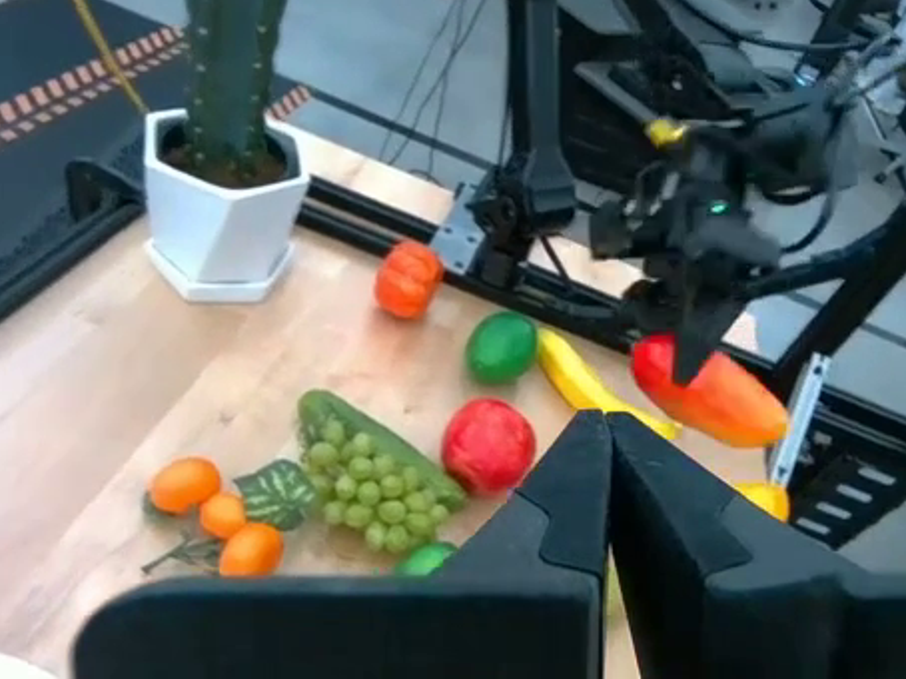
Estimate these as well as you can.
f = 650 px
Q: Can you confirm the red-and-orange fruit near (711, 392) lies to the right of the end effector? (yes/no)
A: yes
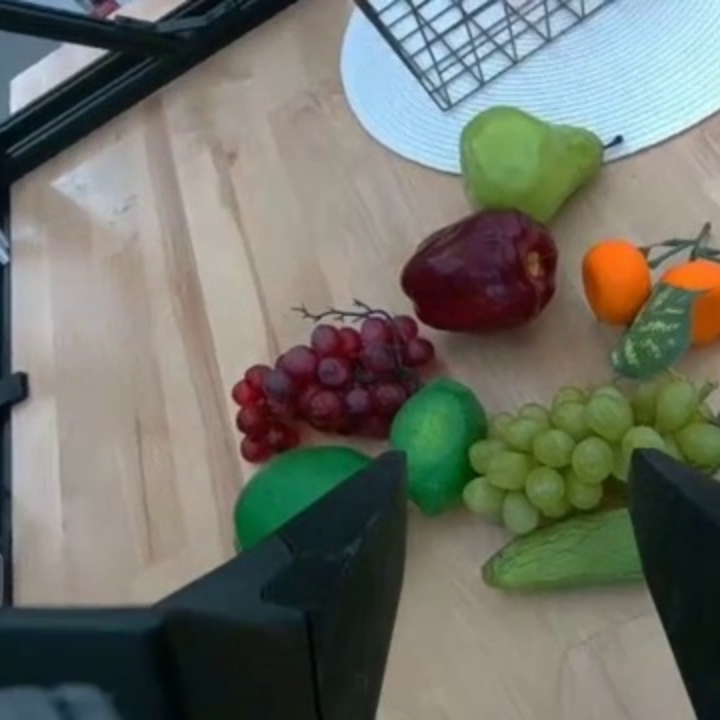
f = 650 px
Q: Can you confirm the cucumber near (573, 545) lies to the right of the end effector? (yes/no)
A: yes
